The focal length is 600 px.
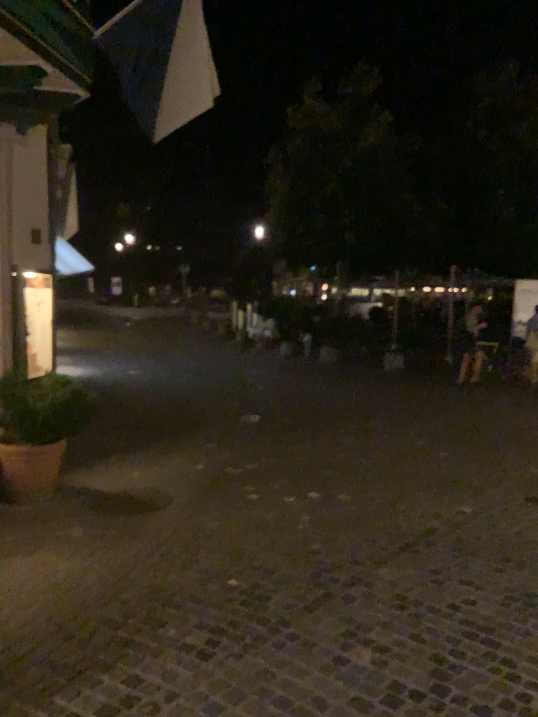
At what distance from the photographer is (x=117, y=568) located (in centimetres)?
366

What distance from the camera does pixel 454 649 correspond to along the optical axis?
288cm

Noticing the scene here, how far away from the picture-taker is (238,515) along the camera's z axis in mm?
4641

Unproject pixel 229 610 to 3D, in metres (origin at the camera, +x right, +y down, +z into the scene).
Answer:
(-0.20, 1.36, 3.17)

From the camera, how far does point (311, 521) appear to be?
14.9 feet

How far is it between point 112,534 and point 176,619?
1268 millimetres

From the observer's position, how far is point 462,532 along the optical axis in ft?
14.5

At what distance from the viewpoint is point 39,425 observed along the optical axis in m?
4.66

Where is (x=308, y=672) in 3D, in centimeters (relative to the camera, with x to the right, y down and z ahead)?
(18, 141, 266)

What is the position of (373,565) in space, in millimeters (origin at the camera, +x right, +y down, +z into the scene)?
(656, 1347, 3785)

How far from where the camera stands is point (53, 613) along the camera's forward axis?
3113mm

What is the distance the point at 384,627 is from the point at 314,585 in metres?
0.54

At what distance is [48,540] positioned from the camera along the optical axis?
4.05m

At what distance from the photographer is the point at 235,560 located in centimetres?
381
